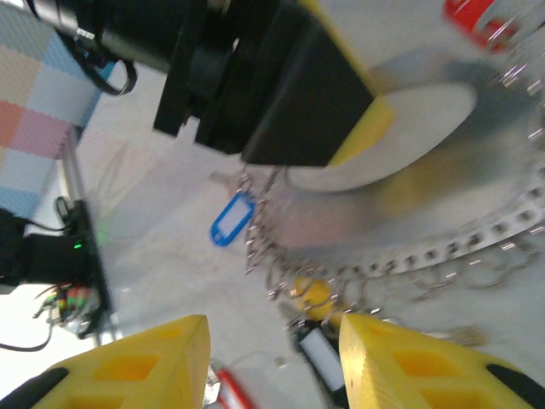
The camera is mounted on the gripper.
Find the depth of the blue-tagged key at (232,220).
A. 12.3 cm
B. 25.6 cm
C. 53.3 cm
B
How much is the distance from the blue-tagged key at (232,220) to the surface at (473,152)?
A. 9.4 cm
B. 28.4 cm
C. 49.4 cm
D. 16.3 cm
D
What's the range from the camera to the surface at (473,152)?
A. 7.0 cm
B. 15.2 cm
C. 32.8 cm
B
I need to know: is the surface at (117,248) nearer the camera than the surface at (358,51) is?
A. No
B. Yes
A
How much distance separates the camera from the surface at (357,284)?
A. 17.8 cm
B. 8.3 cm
A
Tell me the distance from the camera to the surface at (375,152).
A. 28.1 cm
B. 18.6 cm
B
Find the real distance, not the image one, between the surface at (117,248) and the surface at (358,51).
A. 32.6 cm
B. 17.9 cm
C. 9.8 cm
A
